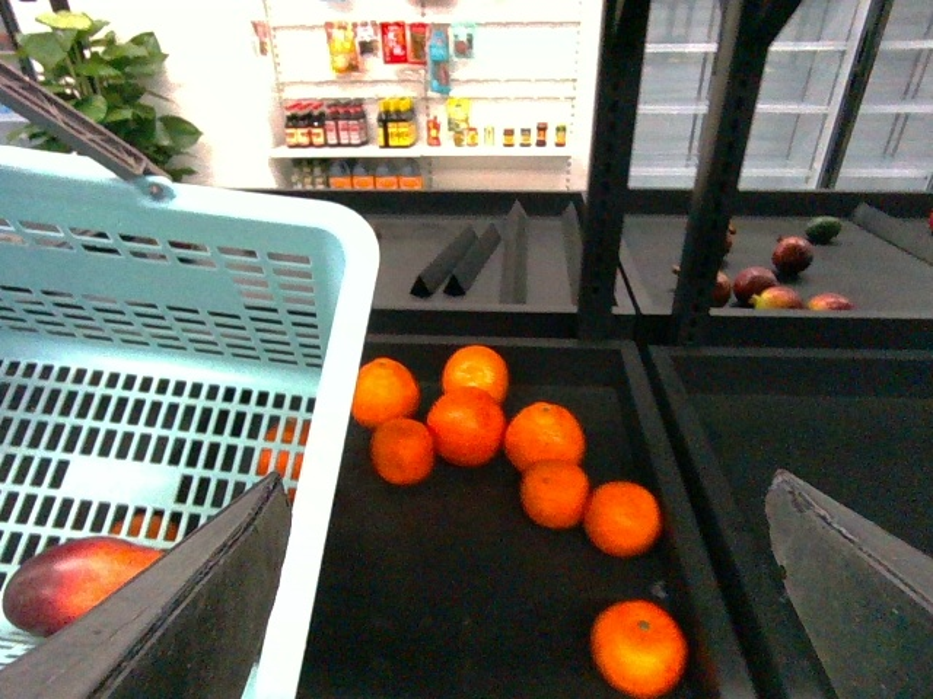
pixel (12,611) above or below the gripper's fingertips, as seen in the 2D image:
Below
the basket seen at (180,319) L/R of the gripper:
Left
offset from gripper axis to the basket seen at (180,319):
Left by 8.6 inches, down by 4.7 inches
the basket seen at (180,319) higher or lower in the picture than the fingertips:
Higher
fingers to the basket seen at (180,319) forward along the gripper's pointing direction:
11.9 inches
